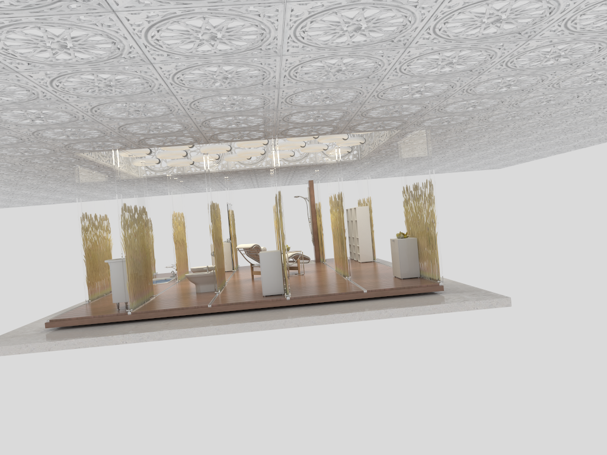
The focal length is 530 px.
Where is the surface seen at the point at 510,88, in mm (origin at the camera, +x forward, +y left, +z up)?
(7312, -2882, 1934)

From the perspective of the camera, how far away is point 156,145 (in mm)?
9514

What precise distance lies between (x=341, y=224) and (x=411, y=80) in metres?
4.34

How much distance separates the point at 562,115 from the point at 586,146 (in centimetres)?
725

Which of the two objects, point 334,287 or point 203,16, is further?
point 334,287

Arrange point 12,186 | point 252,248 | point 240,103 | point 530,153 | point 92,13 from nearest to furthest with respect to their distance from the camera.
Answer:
point 92,13 < point 240,103 < point 252,248 < point 12,186 < point 530,153

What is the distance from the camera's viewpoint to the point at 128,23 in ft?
13.1

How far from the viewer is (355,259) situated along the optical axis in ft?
47.9

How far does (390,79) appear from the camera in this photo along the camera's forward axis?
248 inches

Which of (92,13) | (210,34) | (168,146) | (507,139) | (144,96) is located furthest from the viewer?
(507,139)

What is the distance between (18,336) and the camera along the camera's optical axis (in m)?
7.83

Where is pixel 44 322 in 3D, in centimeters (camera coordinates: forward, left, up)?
(905, 447, -164)

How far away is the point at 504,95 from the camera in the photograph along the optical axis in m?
7.78

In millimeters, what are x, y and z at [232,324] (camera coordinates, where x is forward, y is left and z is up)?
(7381, 1003, -1369)

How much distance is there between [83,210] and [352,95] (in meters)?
5.93

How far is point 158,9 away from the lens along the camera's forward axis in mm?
3801

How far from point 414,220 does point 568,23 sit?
517 centimetres

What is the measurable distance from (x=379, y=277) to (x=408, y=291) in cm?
167

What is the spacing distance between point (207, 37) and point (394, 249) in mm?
6280

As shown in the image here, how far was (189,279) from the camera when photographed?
1014cm

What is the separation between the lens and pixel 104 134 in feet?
26.6

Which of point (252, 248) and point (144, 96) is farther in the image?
point (252, 248)
